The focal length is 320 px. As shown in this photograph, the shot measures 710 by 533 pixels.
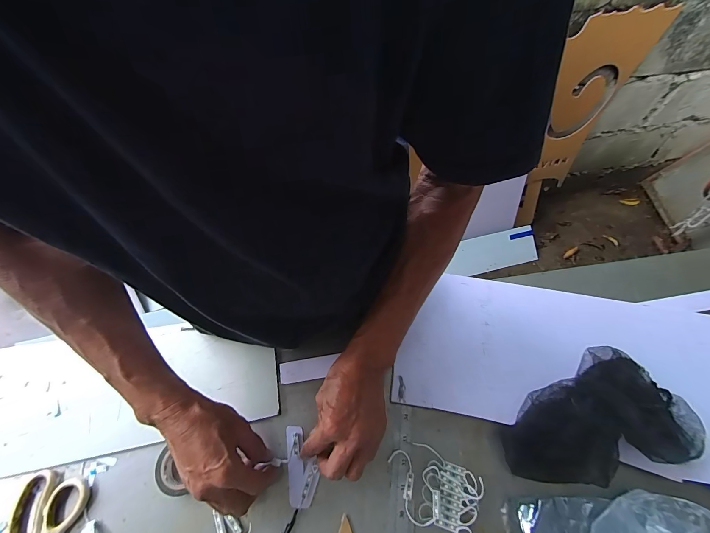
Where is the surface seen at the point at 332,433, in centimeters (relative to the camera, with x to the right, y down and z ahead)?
(-2.3, 16.9, 32.5)

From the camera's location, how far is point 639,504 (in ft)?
1.02

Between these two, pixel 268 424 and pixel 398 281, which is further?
pixel 268 424

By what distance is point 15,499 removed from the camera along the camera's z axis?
1.210ft

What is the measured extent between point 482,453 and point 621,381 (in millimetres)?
192

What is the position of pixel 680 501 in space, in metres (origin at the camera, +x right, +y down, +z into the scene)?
(0.300, 0.216, 0.296)

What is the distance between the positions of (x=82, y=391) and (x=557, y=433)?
605 mm

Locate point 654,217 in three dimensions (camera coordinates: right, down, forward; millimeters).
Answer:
(1378, -224, 1474)

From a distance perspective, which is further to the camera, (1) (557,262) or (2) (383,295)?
(1) (557,262)

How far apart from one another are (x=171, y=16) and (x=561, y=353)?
1.752 feet

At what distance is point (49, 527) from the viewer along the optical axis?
35.3 cm

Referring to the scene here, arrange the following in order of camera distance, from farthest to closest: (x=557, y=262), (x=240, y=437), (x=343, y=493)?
(x=557, y=262), (x=343, y=493), (x=240, y=437)

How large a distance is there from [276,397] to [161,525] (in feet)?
0.59

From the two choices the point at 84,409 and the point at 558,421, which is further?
the point at 84,409

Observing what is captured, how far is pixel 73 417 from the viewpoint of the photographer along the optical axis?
1.348ft

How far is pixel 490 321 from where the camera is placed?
0.46 meters

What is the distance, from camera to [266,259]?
26.1cm

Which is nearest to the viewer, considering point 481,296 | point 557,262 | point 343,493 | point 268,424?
point 343,493

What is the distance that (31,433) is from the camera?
0.40 m

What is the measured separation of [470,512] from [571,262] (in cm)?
131.7

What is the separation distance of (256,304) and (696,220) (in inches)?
65.03

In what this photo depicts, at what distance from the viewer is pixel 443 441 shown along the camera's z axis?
1.307ft

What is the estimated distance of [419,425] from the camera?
406mm
